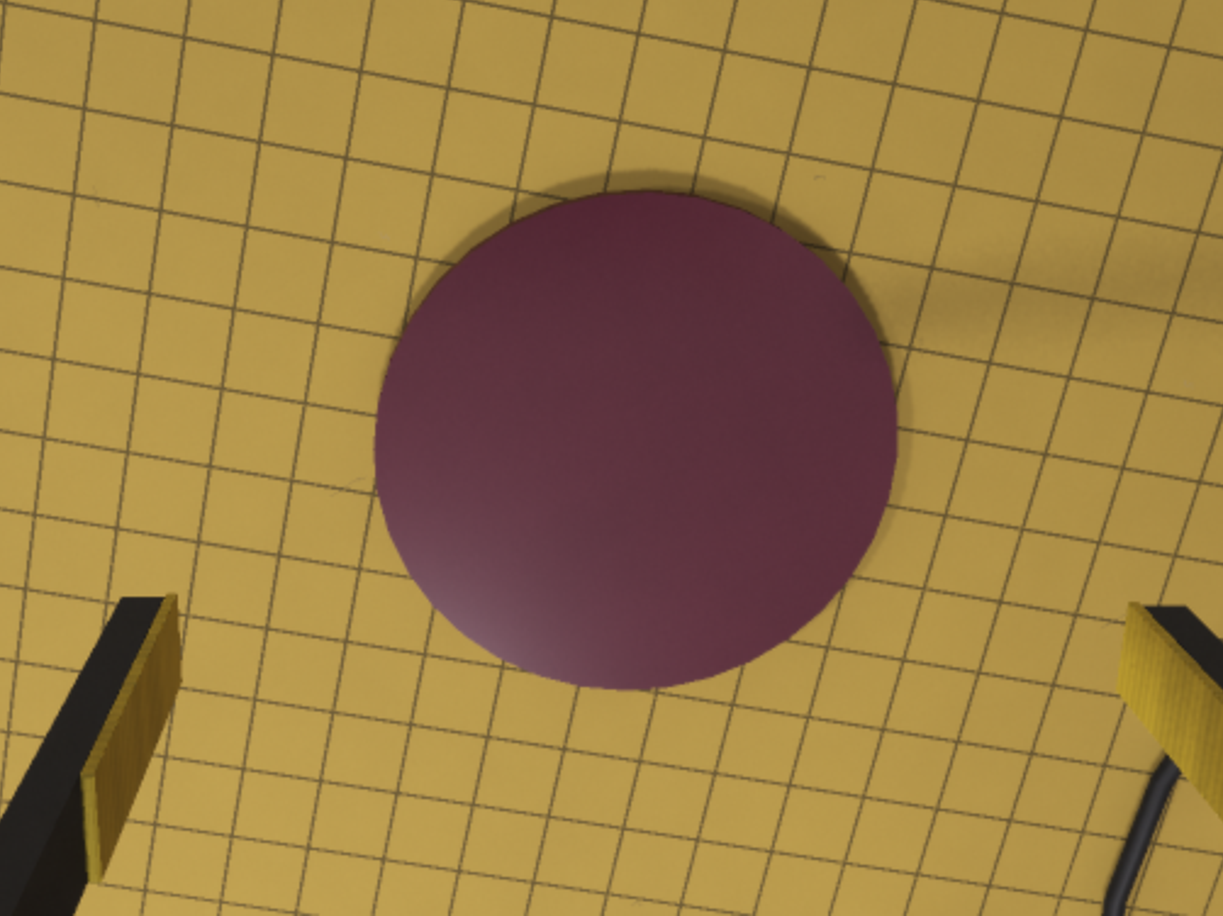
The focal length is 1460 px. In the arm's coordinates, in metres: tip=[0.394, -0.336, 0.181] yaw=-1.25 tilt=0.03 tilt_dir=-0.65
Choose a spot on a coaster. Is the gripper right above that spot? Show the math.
Coaster: pixel (634, 439)
Going straight down, the gripper lands at: (575, 371)
Offset right in the picture ≈ 0.011 m
Offset up in the picture ≈ -0.013 m
Picture right, in the arm's axes = (cos(yaw), sin(yaw)) = (cos(-1.25), sin(-1.25)) = (0.315, -0.949)
Picture up, in the arm's axes = (-sin(yaw), cos(yaw)) = (0.949, 0.315)
Move = offset right × picture right + offset up × picture up = 0.011 × (0.315, -0.949) + (-0.013) × (0.949, 0.315) = (-0.009, -0.015) m
Goal = tip + move = (0.394, -0.336) + (-0.009, -0.015) = (0.385, -0.351) m
Length of the move = √((-0.009)² + (-0.015)²) = 0.017 m
Lined up (within 0.02 m)? 0.017 < 0.02, so yes
